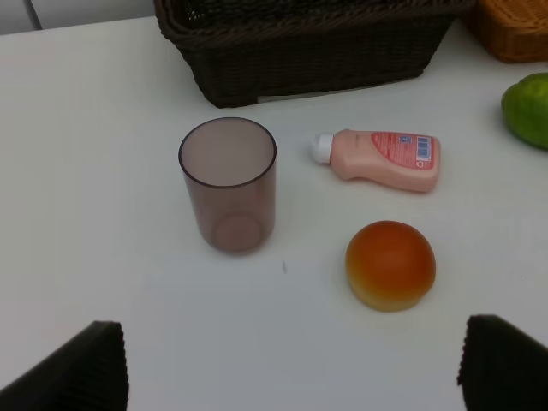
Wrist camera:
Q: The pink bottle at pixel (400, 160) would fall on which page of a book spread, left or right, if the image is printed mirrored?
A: left
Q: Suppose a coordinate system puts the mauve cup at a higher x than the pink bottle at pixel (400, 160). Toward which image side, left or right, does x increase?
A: left
